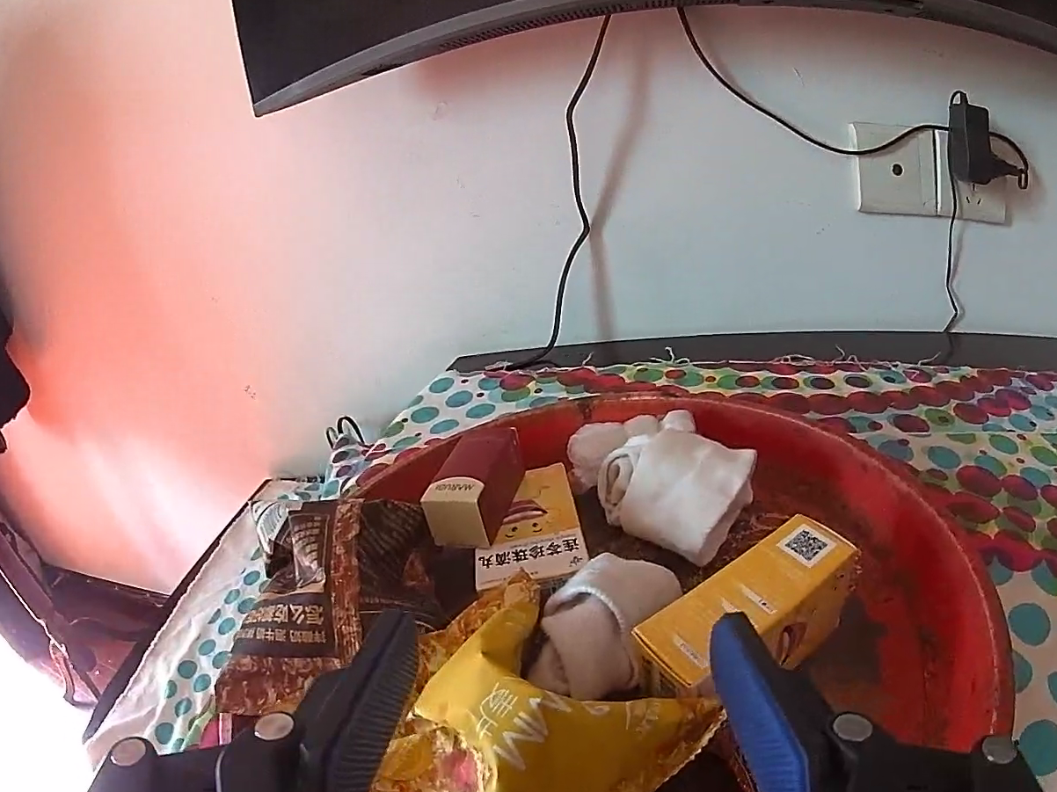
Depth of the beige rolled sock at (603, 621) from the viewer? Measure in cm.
It's about 18.5 cm away.

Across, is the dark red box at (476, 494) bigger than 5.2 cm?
Nope.

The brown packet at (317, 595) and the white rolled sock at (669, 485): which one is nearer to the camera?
The brown packet sits closer.

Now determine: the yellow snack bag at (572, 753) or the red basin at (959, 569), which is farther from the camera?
The red basin is further.

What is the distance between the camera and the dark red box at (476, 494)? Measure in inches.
Roughly 9.2 in.

